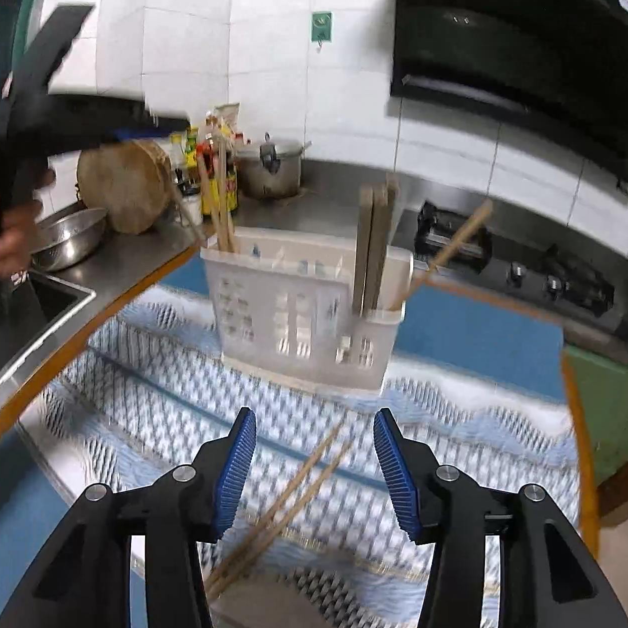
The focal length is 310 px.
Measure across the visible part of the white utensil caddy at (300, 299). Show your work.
True span ≈ 16.1 cm
Edges: (287, 381), (311, 234)
Span in pixels = √((311 - 287)² + (381 - 234)²) = 149 px
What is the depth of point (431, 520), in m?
0.07
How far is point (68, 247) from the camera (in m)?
0.56
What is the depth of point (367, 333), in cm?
27.3
